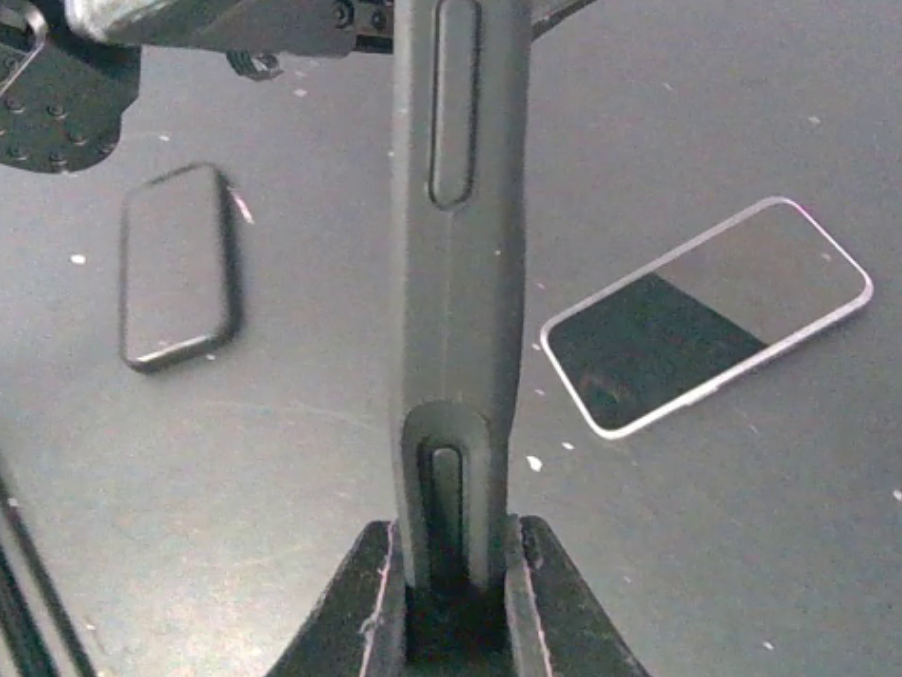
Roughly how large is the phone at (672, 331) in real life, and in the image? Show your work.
Physical size ≈ 14.8 cm
Endpoints: (569, 390), (834, 241)
Size in pixels = sqrt((834 - 569)^2 + (390 - 241)^2) = 304 px
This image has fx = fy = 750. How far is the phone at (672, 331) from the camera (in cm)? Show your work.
Depth = focal length * physical size / size in pixels = 750 * 14.8 / 304 = 36.5 cm
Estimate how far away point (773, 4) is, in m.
0.46
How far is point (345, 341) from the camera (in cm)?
43.1
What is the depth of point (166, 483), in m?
0.42
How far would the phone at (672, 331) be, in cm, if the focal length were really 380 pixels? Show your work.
Depth = focal length * physical size / size in pixels = 380 * 14.8 / 304 = 18.5 cm
